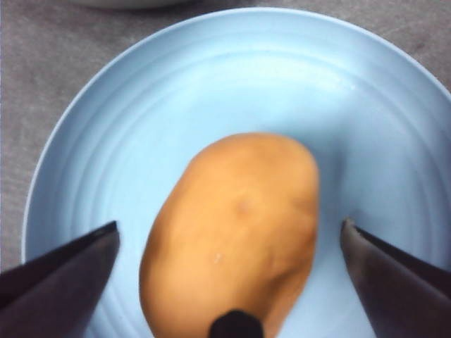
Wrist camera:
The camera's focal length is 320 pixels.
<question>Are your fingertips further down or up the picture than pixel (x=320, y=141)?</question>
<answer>down</answer>
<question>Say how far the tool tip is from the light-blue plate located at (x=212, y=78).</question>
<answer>~79 millimetres</answer>
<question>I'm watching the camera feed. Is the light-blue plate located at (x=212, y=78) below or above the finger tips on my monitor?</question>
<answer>above</answer>
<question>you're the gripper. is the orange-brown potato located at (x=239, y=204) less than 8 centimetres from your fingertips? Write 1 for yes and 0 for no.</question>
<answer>1</answer>
